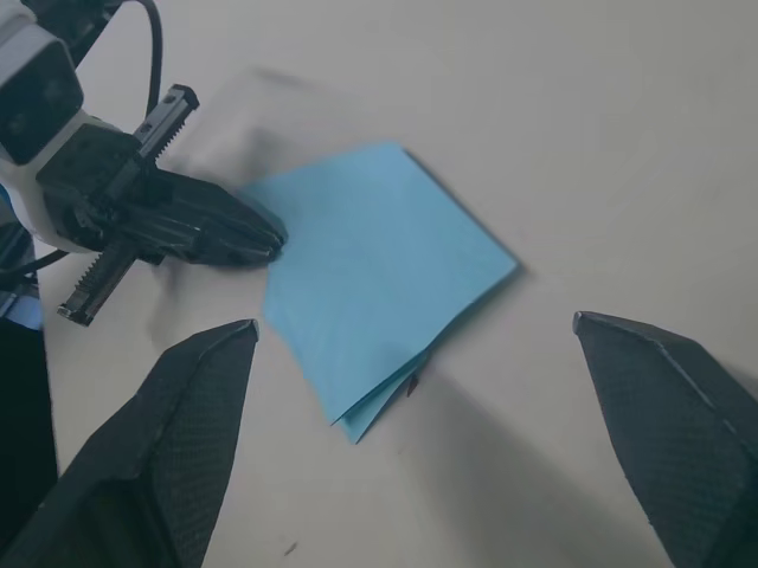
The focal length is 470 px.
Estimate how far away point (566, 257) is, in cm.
12.8
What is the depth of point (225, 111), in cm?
26.6
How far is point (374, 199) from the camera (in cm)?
17.5
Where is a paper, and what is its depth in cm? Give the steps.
Pixel: (383, 260)
Edges: (280, 334), (433, 181)
Span in pixels = √((433 - 280)² + (334 - 181)²) = 216 px
True span ≈ 8.0 cm
Distance from the camera = focal length × true span / span in pixels = 470 × 8.0 / 216 = 17.4 cm
